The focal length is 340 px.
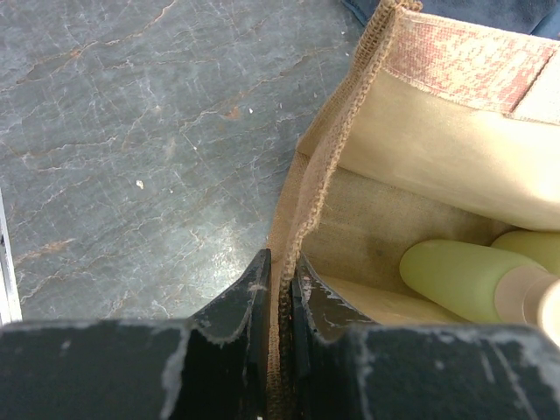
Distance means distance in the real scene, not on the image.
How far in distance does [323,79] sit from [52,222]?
333 mm

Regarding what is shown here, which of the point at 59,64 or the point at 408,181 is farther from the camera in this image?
the point at 59,64

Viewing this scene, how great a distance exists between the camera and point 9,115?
0.363 metres

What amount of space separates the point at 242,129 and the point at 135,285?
8.14 inches

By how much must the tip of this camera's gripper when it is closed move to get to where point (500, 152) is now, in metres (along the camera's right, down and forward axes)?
(0.110, -0.048, 0.021)

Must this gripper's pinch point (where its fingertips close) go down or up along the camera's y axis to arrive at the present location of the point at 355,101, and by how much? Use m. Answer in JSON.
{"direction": "up", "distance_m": 0.057}

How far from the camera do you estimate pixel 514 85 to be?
13.2cm

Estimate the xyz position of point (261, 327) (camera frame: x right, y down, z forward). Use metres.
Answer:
(-0.006, 0.030, 0.087)

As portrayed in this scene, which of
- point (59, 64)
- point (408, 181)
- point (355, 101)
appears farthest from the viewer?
point (59, 64)

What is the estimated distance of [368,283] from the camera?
0.373m

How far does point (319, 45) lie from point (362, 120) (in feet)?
0.734

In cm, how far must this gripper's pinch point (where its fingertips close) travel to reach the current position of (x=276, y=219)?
21.7

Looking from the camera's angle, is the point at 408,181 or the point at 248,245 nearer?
the point at 408,181

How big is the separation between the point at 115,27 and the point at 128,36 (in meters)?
0.016

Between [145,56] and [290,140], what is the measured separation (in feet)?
0.597

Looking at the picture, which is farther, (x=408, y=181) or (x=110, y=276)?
(x=110, y=276)

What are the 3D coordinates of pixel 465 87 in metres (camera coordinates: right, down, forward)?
(0.071, -0.048, 0.133)

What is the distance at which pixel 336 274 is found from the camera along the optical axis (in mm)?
370

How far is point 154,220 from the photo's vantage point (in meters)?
0.370

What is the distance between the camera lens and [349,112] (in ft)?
0.392

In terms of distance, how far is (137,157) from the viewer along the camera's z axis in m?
0.368

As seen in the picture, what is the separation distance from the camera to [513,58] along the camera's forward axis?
0.123 meters

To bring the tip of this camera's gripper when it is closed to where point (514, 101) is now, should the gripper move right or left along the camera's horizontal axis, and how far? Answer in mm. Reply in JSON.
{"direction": "right", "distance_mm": 96}

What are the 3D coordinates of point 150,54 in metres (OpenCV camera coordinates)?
(-0.147, -0.168, 0.368)

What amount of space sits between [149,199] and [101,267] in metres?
0.090

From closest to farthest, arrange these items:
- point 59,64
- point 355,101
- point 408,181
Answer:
1. point 355,101
2. point 408,181
3. point 59,64

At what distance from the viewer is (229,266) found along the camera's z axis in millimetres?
373
